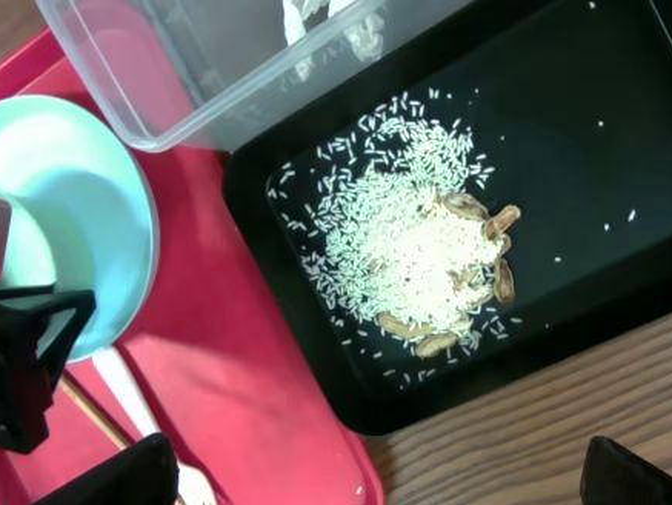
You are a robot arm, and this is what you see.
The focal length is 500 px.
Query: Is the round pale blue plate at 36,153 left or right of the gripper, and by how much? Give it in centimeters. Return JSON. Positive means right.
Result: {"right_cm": -24.5}
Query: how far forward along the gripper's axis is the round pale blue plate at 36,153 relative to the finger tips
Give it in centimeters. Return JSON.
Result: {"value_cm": 28.1}
